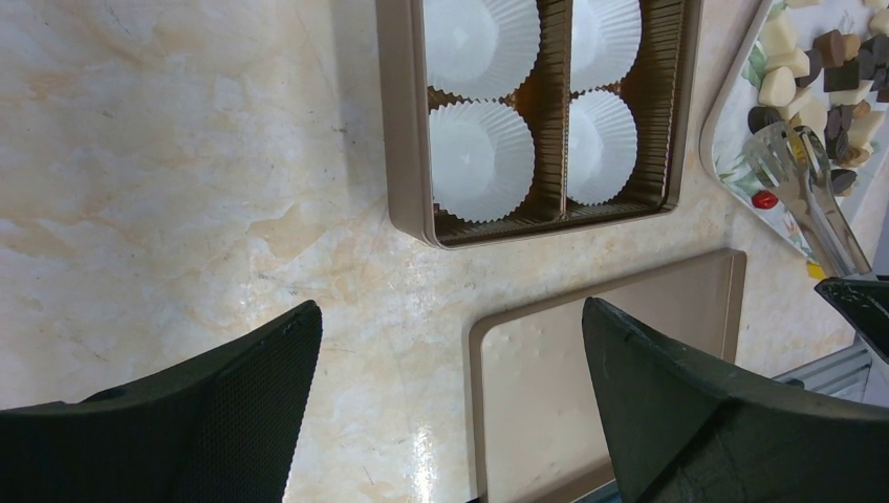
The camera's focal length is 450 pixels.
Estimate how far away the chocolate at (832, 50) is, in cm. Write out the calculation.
Physical span ≈ 3.6 cm
Opposite edges: (824, 33), (840, 65)
Apparent span = √((840 − 824)² + (65 − 33)²) = 36 px
Depth = focal length × physical span ÷ apparent span = 450 × 3.6 ÷ 36 = 45.0 cm
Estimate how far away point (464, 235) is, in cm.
26.2
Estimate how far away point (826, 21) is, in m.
0.441
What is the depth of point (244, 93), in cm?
23.7
